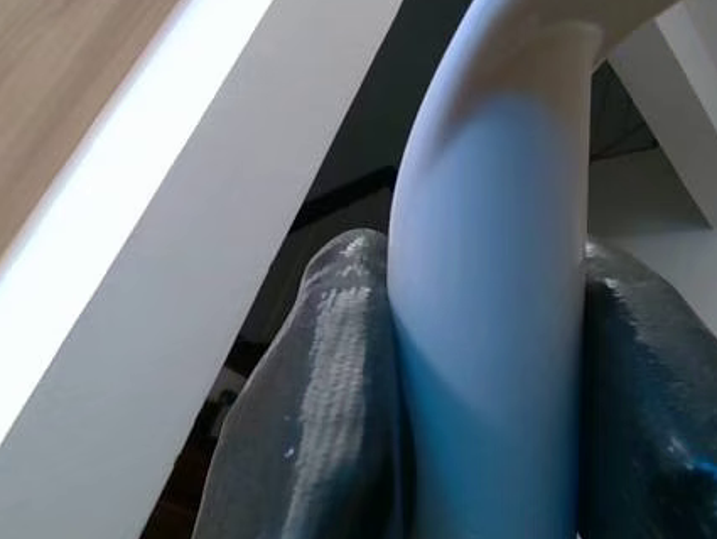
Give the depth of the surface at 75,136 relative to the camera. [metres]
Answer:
About 0.880 metres.
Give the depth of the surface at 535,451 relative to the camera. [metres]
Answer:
About 0.071 metres.
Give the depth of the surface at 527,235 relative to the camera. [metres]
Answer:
About 0.067 metres.
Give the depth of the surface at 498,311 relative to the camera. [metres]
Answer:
About 0.068 metres.
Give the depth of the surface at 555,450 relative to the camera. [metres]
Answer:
About 0.072 metres.
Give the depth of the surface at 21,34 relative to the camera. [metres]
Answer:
About 0.832 metres.
